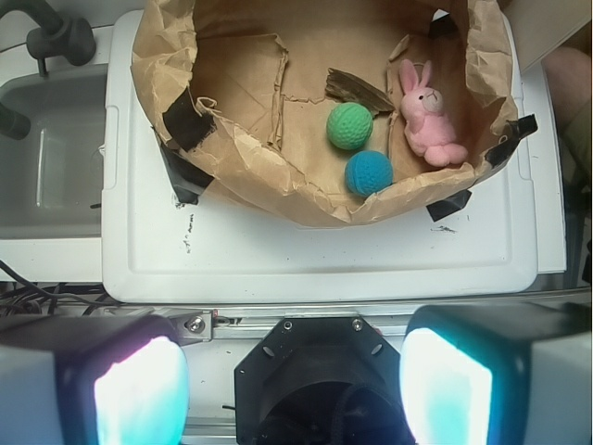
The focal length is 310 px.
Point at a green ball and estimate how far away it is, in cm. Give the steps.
Location: (350, 125)
Opposite edges: (349, 102), (349, 150)
Span in the image = 150 - 102 = 48 px
Actual span ≈ 4.1 cm
Depth = focal length · actual span / span in the image = 310 · 4.1 / 48 = 26.5 cm
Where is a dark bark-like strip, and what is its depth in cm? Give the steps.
Location: (359, 90)
Opposite edges: (327, 79), (393, 109)
Span in the image = √((393 - 327)² + (109 - 79)²) = 72 px
Actual span ≈ 6.7 cm
Depth = focal length · actual span / span in the image = 310 · 6.7 / 72 = 28.8 cm
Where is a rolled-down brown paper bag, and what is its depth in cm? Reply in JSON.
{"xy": [269, 181], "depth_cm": 16.8}
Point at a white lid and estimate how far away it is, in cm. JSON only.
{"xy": [306, 260], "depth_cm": 28.3}
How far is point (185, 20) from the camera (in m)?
0.195
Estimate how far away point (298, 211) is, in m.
0.179
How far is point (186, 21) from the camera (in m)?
0.195
